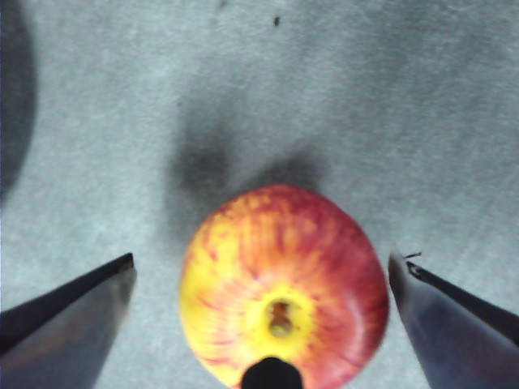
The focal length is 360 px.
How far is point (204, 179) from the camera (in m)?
0.168
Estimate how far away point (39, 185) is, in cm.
16.5
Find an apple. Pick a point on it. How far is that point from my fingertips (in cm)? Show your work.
Where the fingertips would meet: pixel (265, 263), depth ~ 13.4 cm
Apple: pixel (284, 279), depth ~ 10.7 cm
Ahead = object depth - fingertip depth = 10.7 - 13.4 = -2.7 cm
Right of the fingertips ~ 0.5 cm
Down from the fingertips ~ -0.1 cm
Total distance = sqrt(ahead**2 + right**2 + down**2) = sqrt((-2.7)**2 + 0.5**2 + (-0.1)**2) = 2.7 cm
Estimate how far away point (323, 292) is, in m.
0.108
